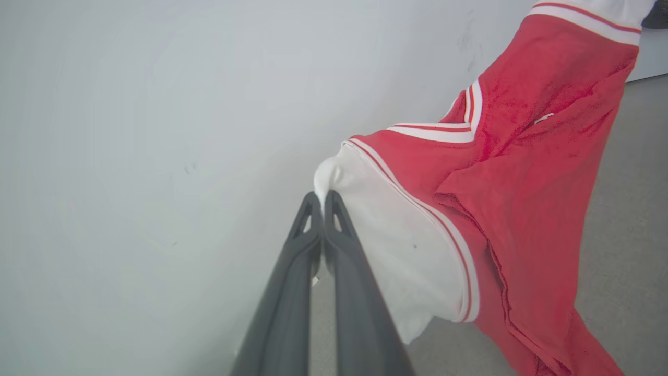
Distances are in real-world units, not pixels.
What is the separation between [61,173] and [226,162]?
206 millimetres

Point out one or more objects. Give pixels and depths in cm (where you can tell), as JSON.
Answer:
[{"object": "garment", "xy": [532, 157]}, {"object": "pale wall", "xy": [157, 130], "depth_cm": 35.1}, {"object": "striped collar", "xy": [438, 134]}, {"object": "grey carpet", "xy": [625, 234]}]

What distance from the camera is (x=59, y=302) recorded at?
37.2 cm

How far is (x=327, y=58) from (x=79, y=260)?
0.50m

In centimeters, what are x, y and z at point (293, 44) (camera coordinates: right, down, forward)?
(-6.0, -21.1, 39.2)

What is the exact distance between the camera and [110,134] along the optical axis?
325 mm

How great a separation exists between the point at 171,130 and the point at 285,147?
0.572 ft

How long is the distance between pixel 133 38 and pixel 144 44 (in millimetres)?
13

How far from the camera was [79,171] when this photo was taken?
324 millimetres

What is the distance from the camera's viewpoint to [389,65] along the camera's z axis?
19.21 inches

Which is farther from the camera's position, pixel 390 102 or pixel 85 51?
pixel 390 102

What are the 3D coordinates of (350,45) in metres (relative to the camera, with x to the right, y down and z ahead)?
(0.032, -0.233, 0.436)

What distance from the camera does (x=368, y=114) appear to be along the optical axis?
0.51 m

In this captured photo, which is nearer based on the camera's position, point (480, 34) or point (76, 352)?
point (76, 352)

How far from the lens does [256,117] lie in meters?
0.41

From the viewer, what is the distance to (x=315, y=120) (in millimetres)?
460

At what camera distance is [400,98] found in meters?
0.54

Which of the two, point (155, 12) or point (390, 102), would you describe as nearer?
point (155, 12)
